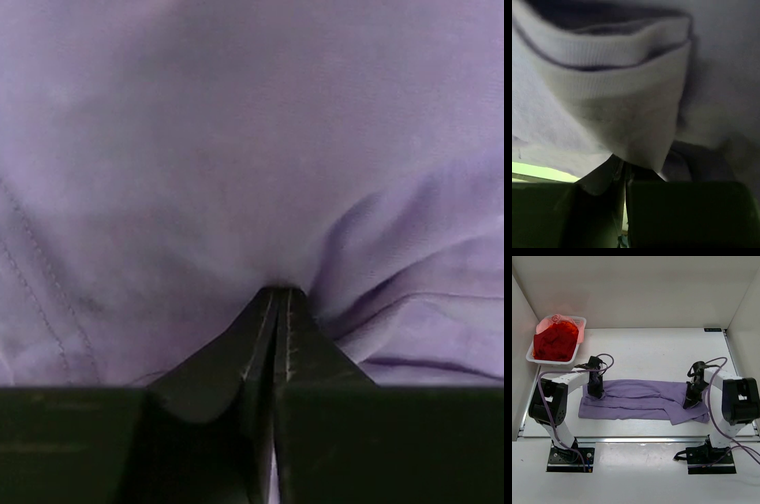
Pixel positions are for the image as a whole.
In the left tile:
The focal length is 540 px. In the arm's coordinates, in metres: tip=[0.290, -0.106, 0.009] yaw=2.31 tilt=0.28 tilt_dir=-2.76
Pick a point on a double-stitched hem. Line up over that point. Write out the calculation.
Double-stitched hem: pixel (4, 249)
Where the gripper would land: (279, 295)
Offset right in the image ~ -0.071 m
Offset up in the image ~ 0.019 m
Image right, in the arm's axes = (cos(yaw), sin(yaw)) = (cos(2.31), sin(2.31)) = (-0.674, 0.739)
Image up, in the arm's axes = (-sin(yaw), cos(yaw)) = (-0.739, -0.674)
Move = offset right * image right + offset up * image up = -0.071 * (-0.674, 0.739) + 0.019 * (-0.739, -0.674) = (0.034, -0.065) m
Target = tip + move = (0.290, -0.106) + (0.034, -0.065) = (0.324, -0.171) m
Distance to move = sqrt(0.034**2 + (-0.065)**2) = 0.073 m
Lined up already (within 0.02 m)? 0.073 >= 0.02, so no
